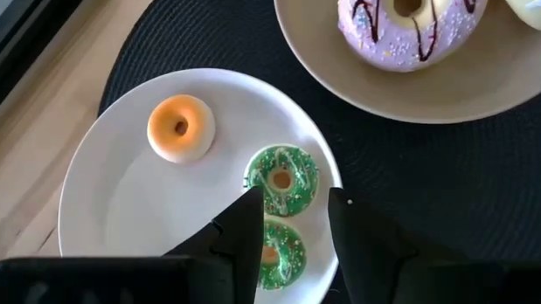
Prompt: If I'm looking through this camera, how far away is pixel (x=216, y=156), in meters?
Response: Looks like 0.213 meters.

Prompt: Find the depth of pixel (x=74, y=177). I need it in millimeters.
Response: Pixel (x=74, y=177) sits about 207 millimeters away.

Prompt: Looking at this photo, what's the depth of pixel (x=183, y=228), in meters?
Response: Estimated at 0.210 meters.

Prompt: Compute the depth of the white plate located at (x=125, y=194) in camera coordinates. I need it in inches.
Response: It's about 8.6 inches away.

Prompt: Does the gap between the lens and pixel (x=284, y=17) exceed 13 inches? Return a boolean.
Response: false

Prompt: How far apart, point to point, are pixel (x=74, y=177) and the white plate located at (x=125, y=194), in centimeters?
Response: Best guess: 3.6 centimeters.

